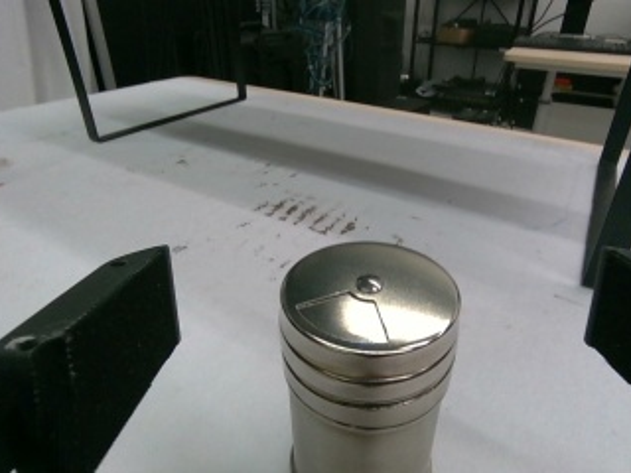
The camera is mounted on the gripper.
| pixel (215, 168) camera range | 36.4 cm |
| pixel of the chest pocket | not in frame |
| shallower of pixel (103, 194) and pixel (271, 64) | pixel (103, 194) |
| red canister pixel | not in this picture |
